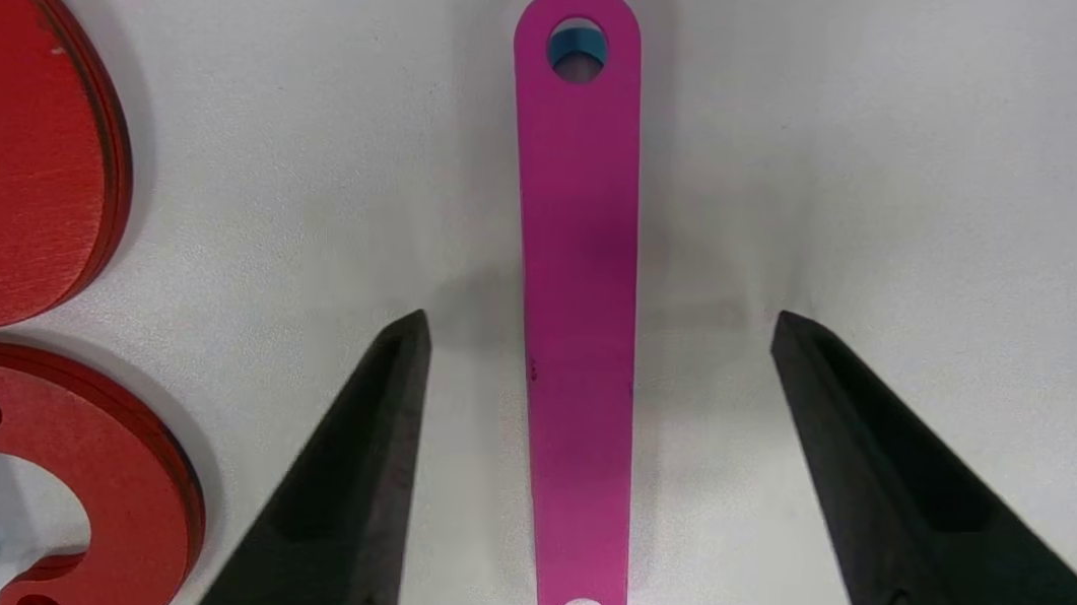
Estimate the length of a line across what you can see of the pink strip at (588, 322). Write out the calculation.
Real size ≈ 2.0 cm
Opposite edges: (525, 322), (635, 322)
Size in pixels = 635 - 525 = 110 px
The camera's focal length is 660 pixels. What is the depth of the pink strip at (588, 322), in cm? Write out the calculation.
Depth = focal length * real size / size in pixels = 660 * 2.0 / 110 = 12.0 cm
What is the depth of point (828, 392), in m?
0.10
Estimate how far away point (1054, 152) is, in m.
0.12
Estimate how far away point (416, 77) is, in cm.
11.1
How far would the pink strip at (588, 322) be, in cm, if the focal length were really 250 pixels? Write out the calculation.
Depth = focal length * real size / size in pixels = 250 * 2.0 / 110 = 4.5 cm
